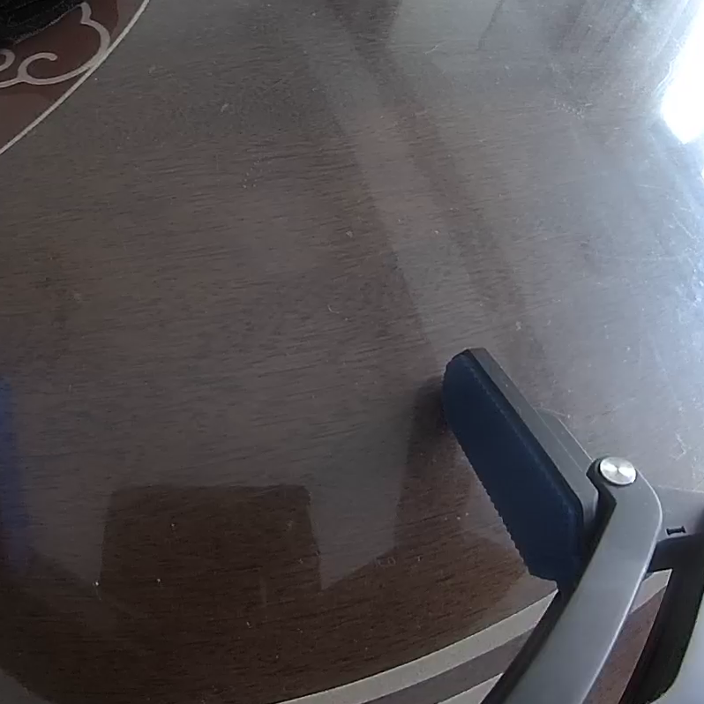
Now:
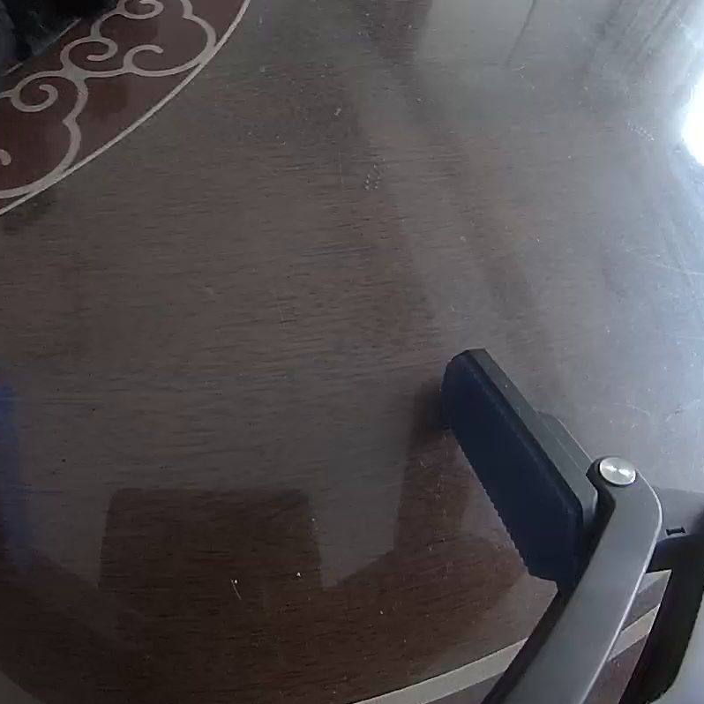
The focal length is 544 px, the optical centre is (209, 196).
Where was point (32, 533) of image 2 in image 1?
on the gripper
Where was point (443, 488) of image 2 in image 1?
on the gripper
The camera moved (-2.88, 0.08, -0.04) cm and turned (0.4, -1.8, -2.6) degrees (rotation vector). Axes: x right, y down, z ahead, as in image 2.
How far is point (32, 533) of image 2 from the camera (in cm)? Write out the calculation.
Match in image 1: it moves with the camera, so can't triangulate
Estimated depth ≈ 9.4 cm
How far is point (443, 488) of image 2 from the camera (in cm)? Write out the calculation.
Match in image 1: it moves with the camera, so can't triangulate
Estimated depth ≈ 9.9 cm
